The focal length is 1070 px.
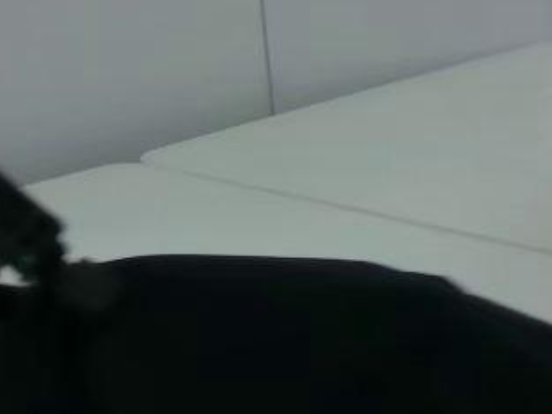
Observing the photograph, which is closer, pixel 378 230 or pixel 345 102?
pixel 378 230

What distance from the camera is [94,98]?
908 mm

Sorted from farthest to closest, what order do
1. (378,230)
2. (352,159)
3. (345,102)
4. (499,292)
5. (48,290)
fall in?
(345,102), (352,159), (378,230), (499,292), (48,290)

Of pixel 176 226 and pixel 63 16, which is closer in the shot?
pixel 176 226

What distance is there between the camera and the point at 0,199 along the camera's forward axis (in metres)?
0.39

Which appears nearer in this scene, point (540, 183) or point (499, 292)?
point (499, 292)

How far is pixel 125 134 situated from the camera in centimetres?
93.3

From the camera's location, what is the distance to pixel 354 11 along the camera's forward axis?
1.06m

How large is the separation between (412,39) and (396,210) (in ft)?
1.56

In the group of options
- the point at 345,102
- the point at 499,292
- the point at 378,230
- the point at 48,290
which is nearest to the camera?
the point at 48,290

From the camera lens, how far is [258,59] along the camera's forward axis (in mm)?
1000

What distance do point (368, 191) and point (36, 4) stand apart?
0.33 m

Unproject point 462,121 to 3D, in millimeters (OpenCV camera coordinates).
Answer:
(152, -70, 892)

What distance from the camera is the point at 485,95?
98.9 cm

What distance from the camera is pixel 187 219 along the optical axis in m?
0.70

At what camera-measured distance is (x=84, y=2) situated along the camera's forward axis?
88.3 cm

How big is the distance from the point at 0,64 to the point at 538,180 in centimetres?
42.7

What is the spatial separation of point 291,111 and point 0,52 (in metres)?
0.29

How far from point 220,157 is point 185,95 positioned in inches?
5.02

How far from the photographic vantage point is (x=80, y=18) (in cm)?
88.4

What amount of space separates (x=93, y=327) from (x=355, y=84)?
713mm

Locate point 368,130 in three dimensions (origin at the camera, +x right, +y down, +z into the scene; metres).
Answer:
(0.077, -0.064, 0.898)

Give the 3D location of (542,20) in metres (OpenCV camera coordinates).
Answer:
(0.294, -0.207, 1.213)
